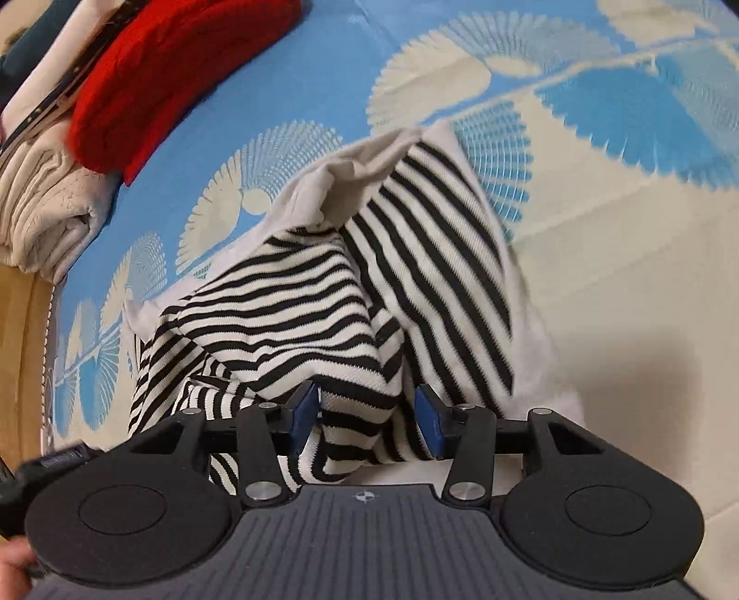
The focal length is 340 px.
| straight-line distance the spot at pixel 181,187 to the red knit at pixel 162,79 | 25.7 centimetres |
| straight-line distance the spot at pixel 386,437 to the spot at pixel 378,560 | 16.2 centimetres |
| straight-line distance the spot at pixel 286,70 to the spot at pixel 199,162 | 19.8 centimetres |
